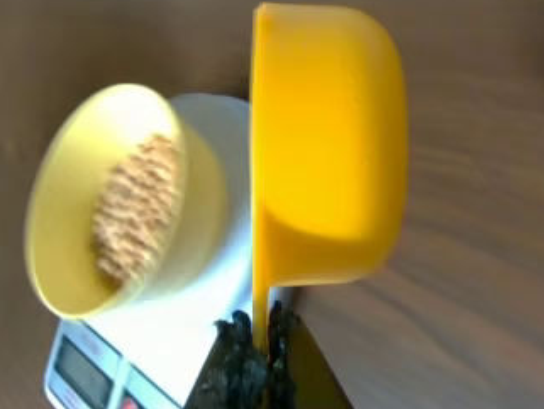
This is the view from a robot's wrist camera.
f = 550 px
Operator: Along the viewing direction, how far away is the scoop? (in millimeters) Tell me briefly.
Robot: 100 millimetres from the camera.
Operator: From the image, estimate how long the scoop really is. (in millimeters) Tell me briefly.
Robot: Roughly 56 millimetres at its longest.
